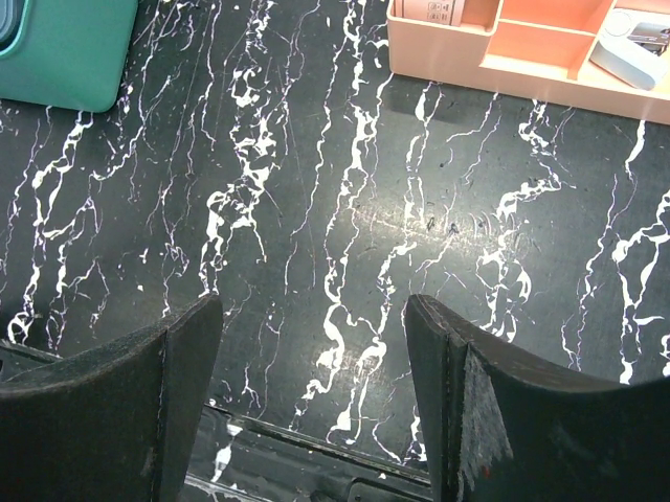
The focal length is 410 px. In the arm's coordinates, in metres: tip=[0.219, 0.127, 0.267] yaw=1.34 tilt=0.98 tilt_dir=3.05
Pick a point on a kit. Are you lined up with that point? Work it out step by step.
Kit: at (63, 52)
Spot straight below the gripper: (373, 293)
Error right in the picture ≈ -0.269 m
Error up in the picture ≈ 0.217 m
Picture right, in the arm's axes = (cos(yaw), sin(yaw)) = (cos(1.34), sin(1.34)) = (0.229, 0.973)
Picture up, in the arm's axes = (-sin(yaw), cos(yaw)) = (-0.973, 0.229)
Move = error right * picture right + error up * picture up = -0.269 * (0.229, 0.973) + 0.217 * (-0.973, 0.229) = (-0.273, -0.212) m
Goal = tip + move = (0.219, 0.127) + (-0.273, -0.212) = (-0.054, -0.085) m
Distance to move = sqrt((-0.273)^2 + (-0.212)^2) = 0.346 m
Lined up (within 0.02 m)? 0.346 >= 0.02, so no
